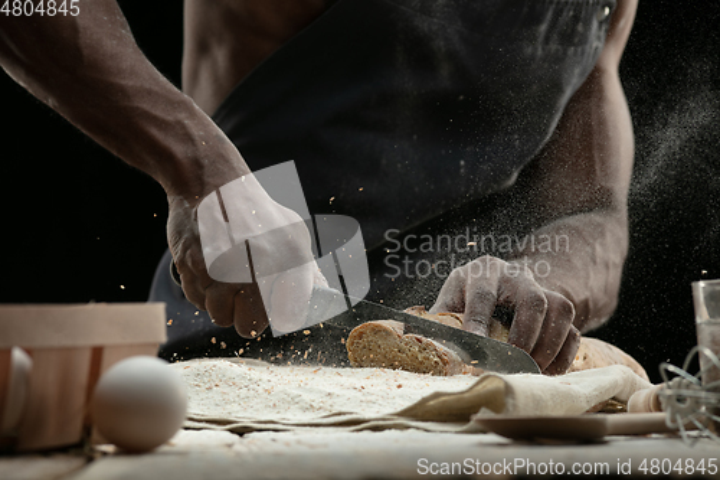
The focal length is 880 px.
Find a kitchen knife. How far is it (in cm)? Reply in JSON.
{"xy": [438, 332], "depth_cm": 86.7}
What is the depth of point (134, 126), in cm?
84.0
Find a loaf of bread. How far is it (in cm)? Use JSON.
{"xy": [447, 359], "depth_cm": 87.1}
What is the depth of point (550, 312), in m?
1.014
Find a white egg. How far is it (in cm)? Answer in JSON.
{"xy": [138, 404], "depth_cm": 48.5}
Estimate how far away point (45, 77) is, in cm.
83.0
